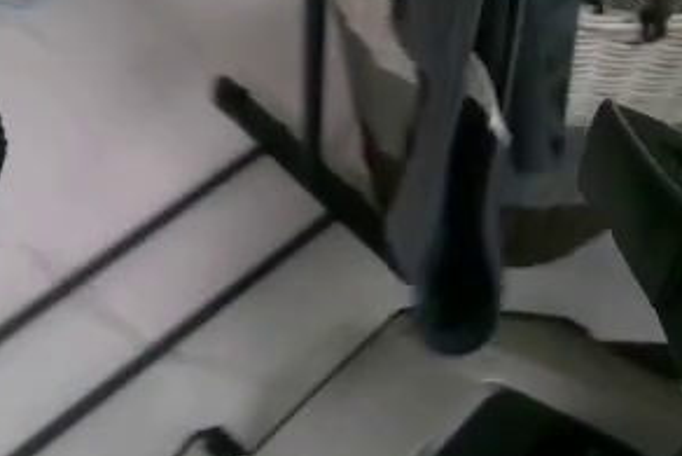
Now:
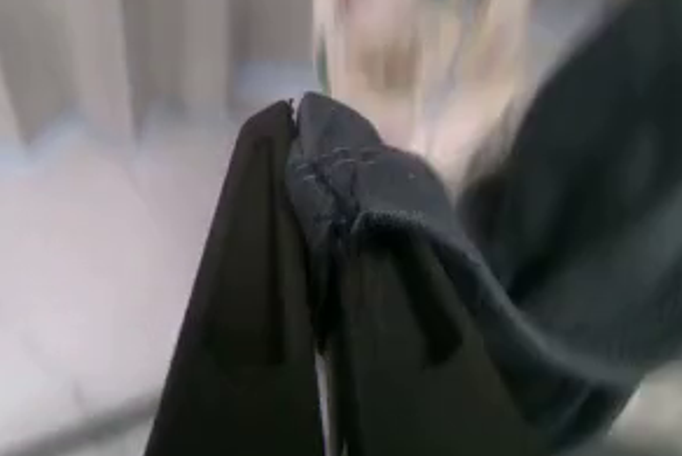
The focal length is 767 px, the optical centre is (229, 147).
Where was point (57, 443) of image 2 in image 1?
[32, 312]
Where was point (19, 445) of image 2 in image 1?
out of view
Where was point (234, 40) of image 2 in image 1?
out of view
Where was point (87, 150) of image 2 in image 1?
out of view
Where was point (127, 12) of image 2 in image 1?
out of view
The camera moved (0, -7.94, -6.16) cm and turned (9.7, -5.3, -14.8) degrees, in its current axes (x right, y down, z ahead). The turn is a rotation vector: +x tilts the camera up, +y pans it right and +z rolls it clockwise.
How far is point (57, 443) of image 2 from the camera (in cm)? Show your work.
In image 1: (32, 312)
Lens distortion: small
Without the rotation = (32, 312) rotated by (-9.7, 5.3, 14.8) degrees = (45, 398)
Shift in y = 398 - 443 = -45 px
Pixels from centre = 398 - 147 = 251 px
Depth = (focal length * move down - pixels from centre * move ahead) / shift = (767 * (-7.94) - 251 * (-6.16)) / (-45) = (-6089.98 - (-1546.16)) / (-45) = -4543.82 / (-45) = 101.0 cm
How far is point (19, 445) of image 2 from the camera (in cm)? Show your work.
In image 1: out of view, so can't triangulate
Estimated depth ~ 100.9 cm
